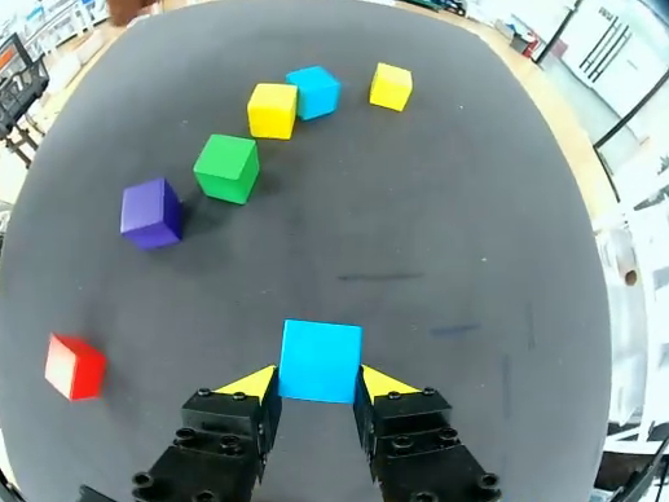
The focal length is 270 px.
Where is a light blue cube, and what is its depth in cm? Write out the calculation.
Pixel: (320, 359)
Opposite edges: (279, 358), (362, 366)
Size in pixels = √((362 − 279)² + (366 − 358)²) = 83 px
Real size ≈ 3.2 cm
Depth = focal length × real size / size in pixels = 270 × 3.2 / 83 = 10.4 cm
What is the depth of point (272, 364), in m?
0.14
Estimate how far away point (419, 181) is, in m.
0.19
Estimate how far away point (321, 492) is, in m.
0.12
